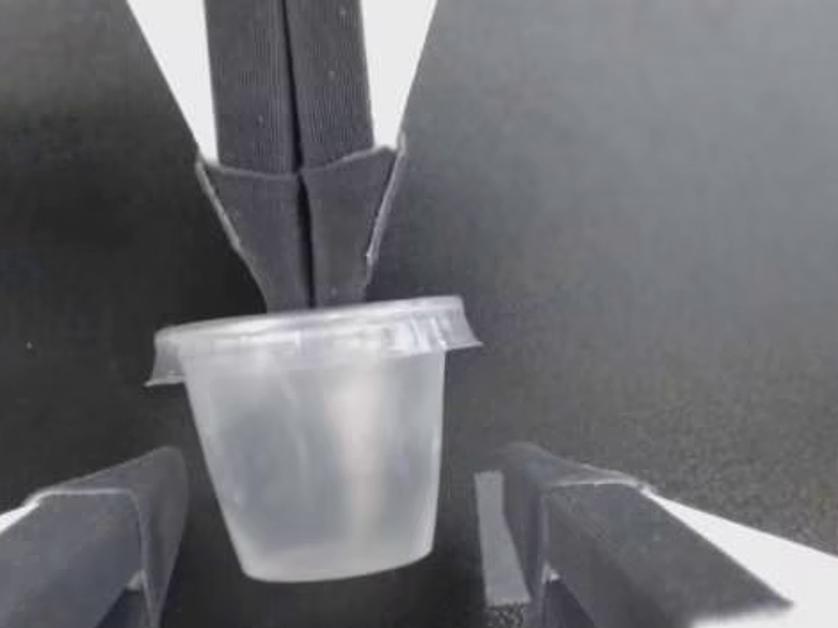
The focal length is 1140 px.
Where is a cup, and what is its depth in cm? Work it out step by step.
Position in the image: (319, 447)
Edge pixels: (309, 309), (328, 581)
Span in the image = √((328 − 309)² + (581 − 309)²) = 273 px
Real span ≈ 3.6 cm
Distance from the camera = focal length × real span ÷ span in the image = 1140 × 3.6 ÷ 273 = 15.0 cm
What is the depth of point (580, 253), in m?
0.191
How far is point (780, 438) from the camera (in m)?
0.186
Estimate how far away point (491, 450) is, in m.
0.179
